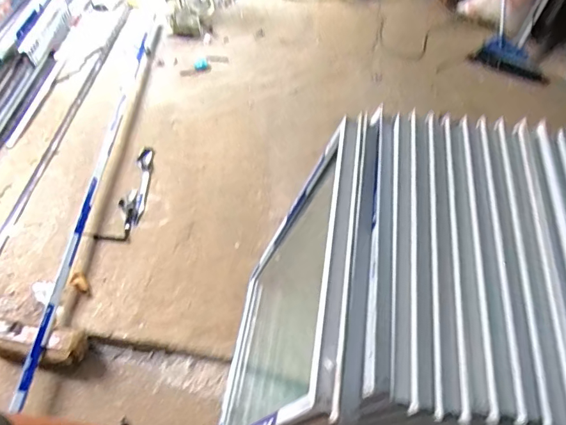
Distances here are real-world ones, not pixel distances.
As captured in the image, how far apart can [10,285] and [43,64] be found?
46.29 inches

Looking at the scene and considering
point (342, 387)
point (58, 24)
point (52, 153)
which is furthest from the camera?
point (58, 24)

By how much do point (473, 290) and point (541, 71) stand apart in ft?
6.72

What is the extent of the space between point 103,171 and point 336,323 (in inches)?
55.44

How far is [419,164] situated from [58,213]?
4.548 feet

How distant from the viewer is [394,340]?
0.69 meters

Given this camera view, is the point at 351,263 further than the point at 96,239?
No

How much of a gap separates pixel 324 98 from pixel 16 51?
60.10 inches

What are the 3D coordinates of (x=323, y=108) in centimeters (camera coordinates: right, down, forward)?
(18.8, -49.2, 212.8)

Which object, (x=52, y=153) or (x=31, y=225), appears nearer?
(x=31, y=225)

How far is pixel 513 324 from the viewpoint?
28.02 inches

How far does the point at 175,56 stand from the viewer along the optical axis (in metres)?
2.35

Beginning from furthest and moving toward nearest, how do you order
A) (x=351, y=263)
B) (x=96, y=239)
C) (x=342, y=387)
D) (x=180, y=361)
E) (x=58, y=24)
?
(x=58, y=24) > (x=96, y=239) > (x=180, y=361) > (x=351, y=263) > (x=342, y=387)

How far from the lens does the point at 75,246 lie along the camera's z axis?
1580 mm

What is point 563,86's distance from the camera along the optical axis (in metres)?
2.30

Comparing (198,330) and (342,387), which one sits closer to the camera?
(342,387)

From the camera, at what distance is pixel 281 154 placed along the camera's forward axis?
1935mm

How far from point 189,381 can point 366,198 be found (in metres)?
0.90

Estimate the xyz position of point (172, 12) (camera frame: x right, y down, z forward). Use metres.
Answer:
(-0.639, -1.153, 2.521)

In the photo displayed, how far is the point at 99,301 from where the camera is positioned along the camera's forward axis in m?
1.50

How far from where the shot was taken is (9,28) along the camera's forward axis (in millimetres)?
2094

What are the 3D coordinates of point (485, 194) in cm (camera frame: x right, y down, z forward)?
(37.7, -3.3, 86.3)

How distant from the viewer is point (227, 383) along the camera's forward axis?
1350 millimetres
